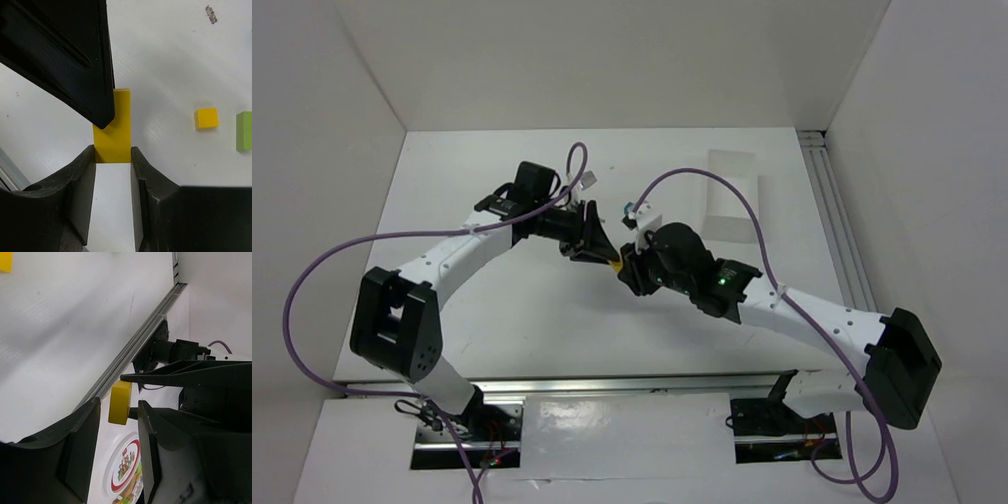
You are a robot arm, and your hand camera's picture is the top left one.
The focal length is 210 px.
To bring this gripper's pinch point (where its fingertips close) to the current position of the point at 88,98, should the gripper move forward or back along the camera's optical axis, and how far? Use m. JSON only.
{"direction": "back", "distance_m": 0.037}

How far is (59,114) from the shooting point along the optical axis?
0.329 meters

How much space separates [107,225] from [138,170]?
0.773ft

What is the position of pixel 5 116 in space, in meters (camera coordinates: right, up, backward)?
(-0.204, 0.017, -0.342)

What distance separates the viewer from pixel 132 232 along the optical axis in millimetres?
291

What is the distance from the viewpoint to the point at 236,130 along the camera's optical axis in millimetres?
288

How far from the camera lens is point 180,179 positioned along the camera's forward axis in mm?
291

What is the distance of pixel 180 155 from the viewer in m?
0.295

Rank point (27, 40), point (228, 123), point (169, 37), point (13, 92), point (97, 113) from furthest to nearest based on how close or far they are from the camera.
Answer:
1. point (13, 92)
2. point (169, 37)
3. point (228, 123)
4. point (97, 113)
5. point (27, 40)

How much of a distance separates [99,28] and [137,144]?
0.734 feet

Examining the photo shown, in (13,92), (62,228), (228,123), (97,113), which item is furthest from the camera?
(13,92)

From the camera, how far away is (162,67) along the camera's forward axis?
1.037ft

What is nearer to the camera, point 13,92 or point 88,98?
point 88,98

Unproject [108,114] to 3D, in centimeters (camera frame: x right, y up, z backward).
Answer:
(-1.0, 0.7, -12.0)

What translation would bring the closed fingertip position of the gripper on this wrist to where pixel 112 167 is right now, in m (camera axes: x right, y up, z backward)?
(-0.011, -0.043, -0.157)

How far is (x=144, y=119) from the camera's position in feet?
1.015

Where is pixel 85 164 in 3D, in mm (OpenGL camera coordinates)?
(-21, -20, -104)

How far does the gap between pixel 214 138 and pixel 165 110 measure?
79 mm

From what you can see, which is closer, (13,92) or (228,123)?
(228,123)

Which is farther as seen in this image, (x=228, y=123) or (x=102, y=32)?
(x=228, y=123)

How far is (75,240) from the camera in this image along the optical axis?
8.0cm

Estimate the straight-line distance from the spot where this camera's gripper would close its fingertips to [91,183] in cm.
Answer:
3.4

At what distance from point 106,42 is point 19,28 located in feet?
0.131

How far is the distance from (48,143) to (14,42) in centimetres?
25.3

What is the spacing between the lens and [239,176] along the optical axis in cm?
28.1

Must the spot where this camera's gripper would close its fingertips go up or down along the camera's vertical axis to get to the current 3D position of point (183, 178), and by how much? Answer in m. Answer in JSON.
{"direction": "down", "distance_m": 0.056}

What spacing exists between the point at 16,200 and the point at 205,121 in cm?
26.7
